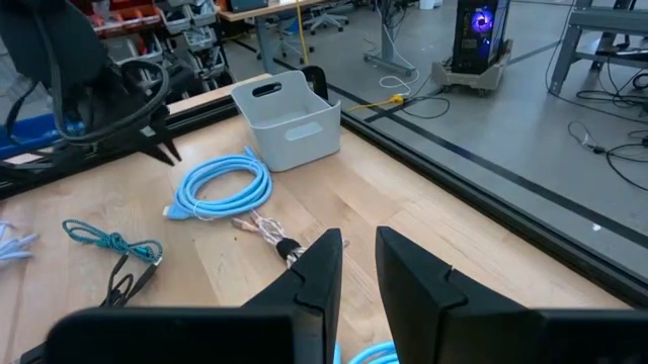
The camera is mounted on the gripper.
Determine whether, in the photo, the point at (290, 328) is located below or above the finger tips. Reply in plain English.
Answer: The point at (290, 328) appears below the finger tips in the photo.
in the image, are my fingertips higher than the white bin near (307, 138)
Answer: No.
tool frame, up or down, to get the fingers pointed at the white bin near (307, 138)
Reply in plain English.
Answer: In gripper coordinates, pointing straight at the white bin near (307, 138) requires the gripper to move down.
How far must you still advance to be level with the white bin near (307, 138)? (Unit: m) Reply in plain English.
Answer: Along the gripper's pointing direction, the white bin near (307, 138) lies ahead of the fingertips by 0.372 m.
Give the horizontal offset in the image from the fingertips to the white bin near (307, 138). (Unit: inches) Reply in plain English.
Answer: With respect to the gripper tips, the lateral displacement of the white bin near (307, 138) is 1.5 in to the left.
